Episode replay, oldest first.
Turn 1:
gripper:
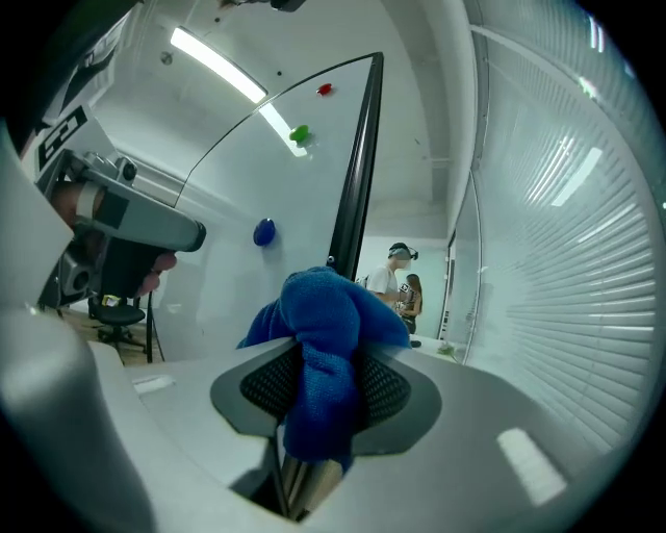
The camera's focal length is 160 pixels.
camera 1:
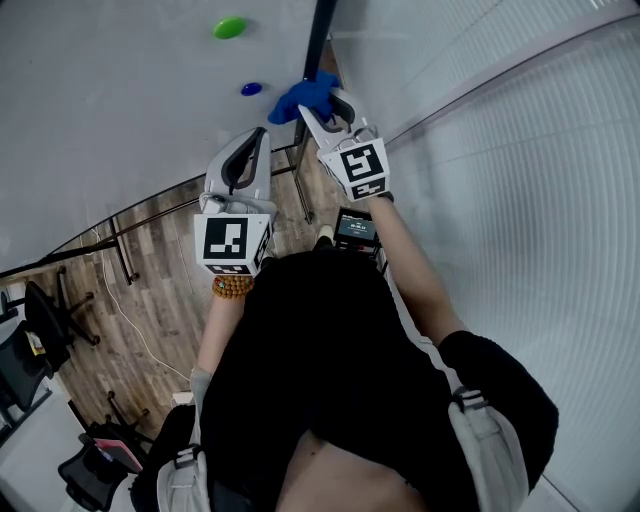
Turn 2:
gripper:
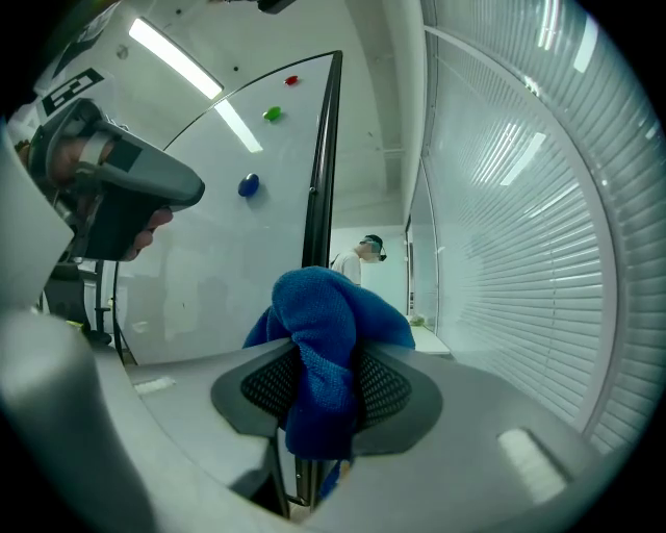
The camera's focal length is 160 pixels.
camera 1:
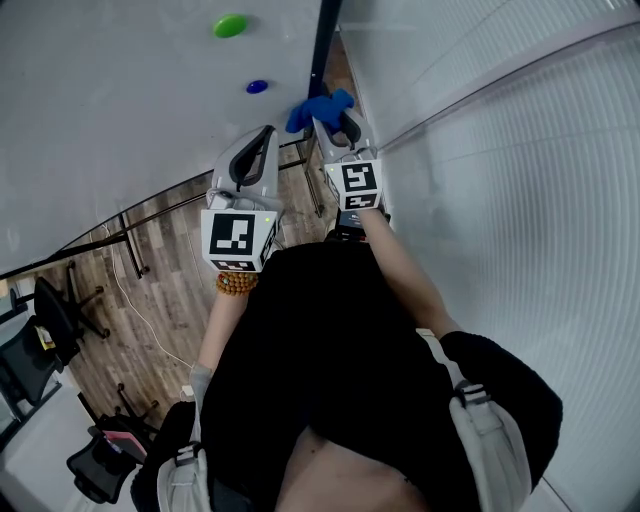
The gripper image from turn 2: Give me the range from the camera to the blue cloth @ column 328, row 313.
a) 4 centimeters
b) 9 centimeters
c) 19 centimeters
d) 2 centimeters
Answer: b
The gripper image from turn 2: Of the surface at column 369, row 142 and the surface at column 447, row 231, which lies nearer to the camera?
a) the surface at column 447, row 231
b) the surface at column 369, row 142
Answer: a
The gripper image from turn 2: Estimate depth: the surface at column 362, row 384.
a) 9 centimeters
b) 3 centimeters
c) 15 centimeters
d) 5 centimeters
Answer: a
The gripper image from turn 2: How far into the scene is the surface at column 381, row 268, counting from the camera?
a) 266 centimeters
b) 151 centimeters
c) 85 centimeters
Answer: a
